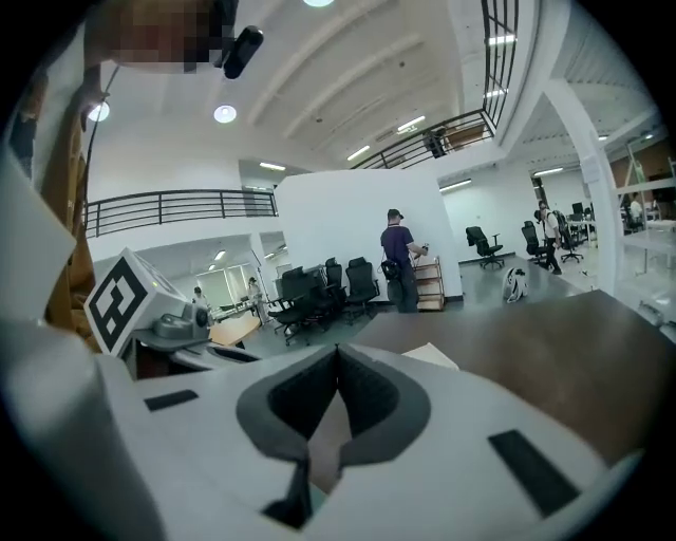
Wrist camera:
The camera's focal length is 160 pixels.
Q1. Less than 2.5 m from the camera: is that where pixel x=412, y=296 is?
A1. Yes.

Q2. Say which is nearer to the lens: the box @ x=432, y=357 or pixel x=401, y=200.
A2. box @ x=432, y=357

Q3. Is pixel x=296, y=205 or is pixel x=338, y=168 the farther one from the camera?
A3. pixel x=338, y=168

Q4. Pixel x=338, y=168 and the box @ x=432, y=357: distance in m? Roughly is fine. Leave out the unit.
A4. 8.6

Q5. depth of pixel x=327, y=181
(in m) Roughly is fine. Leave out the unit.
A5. 3.3

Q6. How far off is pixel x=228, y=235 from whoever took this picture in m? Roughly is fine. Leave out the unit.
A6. 3.4

